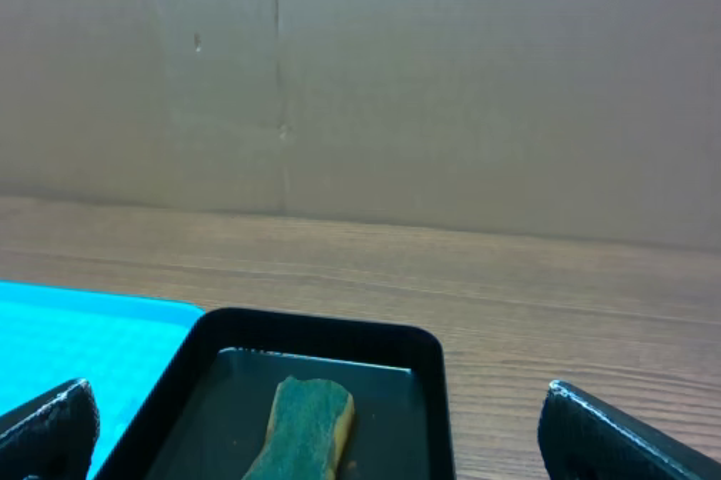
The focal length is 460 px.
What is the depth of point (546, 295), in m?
0.47
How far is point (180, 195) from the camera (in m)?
0.67
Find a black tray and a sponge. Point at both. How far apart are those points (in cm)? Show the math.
Black tray: pixel (192, 443), depth ≈ 29.5 cm
Sponge: pixel (311, 415), depth ≈ 28.7 cm
Difference across the image ≈ 8.0 cm
Depth difference = 29.5 - 28.7 = 0.8 cm
Total distance = √(difference across the image² + depth difference²) = √(8.0² + 0.8²) = 8.0 cm
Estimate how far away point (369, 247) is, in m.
0.57
